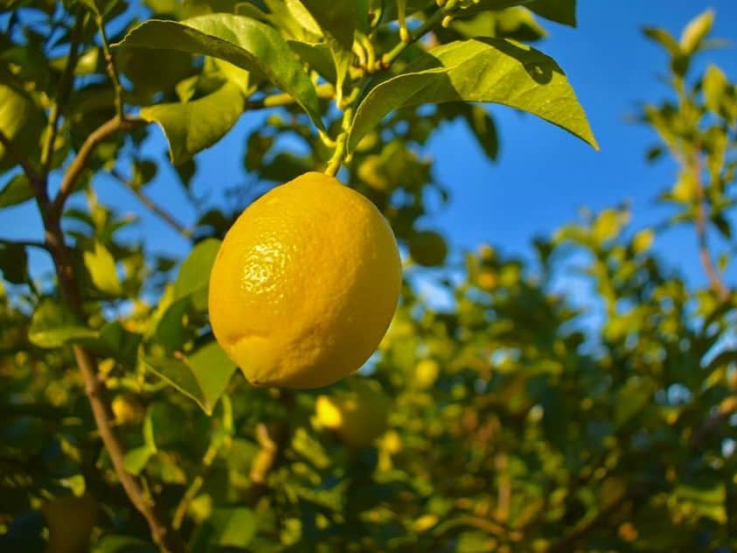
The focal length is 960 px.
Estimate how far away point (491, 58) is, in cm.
32.8
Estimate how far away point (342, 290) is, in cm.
32.5
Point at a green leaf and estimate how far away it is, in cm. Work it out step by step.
Location: (480, 85)
Opposite edges: (368, 92), (568, 85)
Apparent span = √((568 − 368)² + (92 − 85)²) = 200 px
Actual span ≈ 6.9 cm
Distance from the camera = focal length × actual span ÷ apparent span = 960 × 6.9 ÷ 200 = 33.1 cm
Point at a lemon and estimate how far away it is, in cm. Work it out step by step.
Location: (304, 283)
Opposite edges: (264, 384), (344, 185)
Apparent span = √((344 − 264)² + (384 − 185)²) = 214 px
Actual span ≈ 7.3 cm
Distance from the camera = focal length × actual span ÷ apparent span = 960 × 7.3 ÷ 214 = 32.7 cm
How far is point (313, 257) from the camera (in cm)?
32.6
